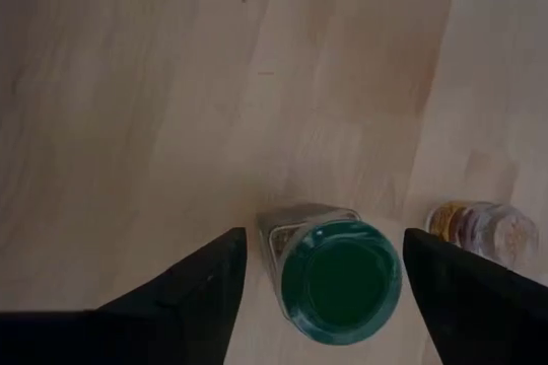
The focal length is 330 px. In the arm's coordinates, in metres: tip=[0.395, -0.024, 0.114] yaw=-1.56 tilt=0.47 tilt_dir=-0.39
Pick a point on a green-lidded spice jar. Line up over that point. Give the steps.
Green-lidded spice jar: at (340, 279)
Spot straight below the gripper: (326, 243)
Gap right in the image ≈ 0.004 m
Gap up in the image ≈ -0.011 m
Image right, in the arm's axes = (cos(yaw), sin(yaw)) = (cos(-1.56), sin(-1.56)) = (0.011, -1.000)
Image up, in the arm's axes = (-sin(yaw), cos(yaw)) = (1.000, 0.011)
Move = gap right × image right + gap up × image up = 0.004 × (0.011, -1.000) + (-0.011) × (1.000, 0.011) = (-0.011, -0.004) m
New position = tip + move = (0.395, -0.024) + (-0.011, -0.004) = (0.384, -0.028) m
Distance to move = √((-0.011)² + (-0.004)²) = 0.012 m
Lined up before moving (within 0.02 m)? 0.012 < 0.02, so yes
